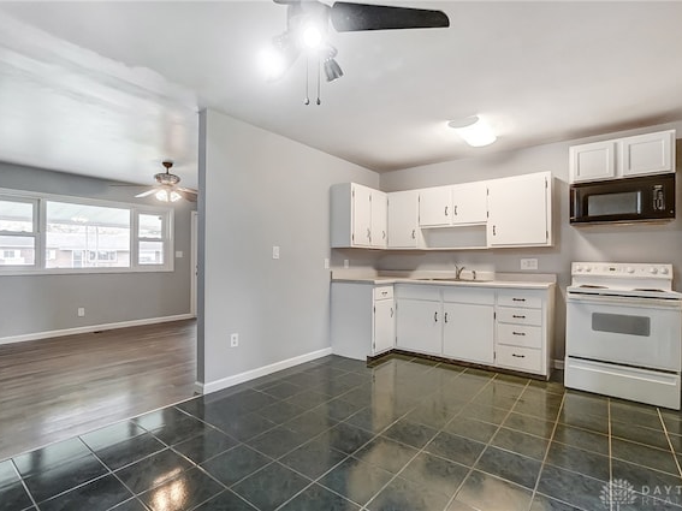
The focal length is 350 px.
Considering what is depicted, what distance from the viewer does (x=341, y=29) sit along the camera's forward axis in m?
1.57

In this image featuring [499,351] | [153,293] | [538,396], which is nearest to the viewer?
[538,396]

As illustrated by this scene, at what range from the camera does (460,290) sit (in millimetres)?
3686

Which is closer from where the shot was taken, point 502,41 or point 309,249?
point 502,41

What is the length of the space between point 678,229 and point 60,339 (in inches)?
284

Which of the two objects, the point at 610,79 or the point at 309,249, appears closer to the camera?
the point at 610,79

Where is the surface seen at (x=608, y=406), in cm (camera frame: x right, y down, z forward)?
(204, 116, 266)

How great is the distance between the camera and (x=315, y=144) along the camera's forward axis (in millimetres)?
3900

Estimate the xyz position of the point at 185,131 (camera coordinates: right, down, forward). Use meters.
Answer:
(-1.57, -1.25, 3.62)

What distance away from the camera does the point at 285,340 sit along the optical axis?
3656mm

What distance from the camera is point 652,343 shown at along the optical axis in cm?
270

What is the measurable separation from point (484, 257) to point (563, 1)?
282 centimetres

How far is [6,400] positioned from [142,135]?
2.60 m

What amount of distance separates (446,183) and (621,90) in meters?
2.04

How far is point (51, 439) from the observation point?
223 cm

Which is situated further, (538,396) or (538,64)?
(538,396)

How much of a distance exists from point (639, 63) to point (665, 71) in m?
0.28

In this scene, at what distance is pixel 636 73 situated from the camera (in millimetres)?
2327

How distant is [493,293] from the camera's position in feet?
11.4

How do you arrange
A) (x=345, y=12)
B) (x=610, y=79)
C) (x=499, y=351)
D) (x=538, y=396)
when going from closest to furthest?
(x=345, y=12), (x=610, y=79), (x=538, y=396), (x=499, y=351)

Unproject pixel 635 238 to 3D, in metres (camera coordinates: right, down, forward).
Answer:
(2.74, -0.16, 3.23)

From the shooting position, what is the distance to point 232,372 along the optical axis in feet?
10.4

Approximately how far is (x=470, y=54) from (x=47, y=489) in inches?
128
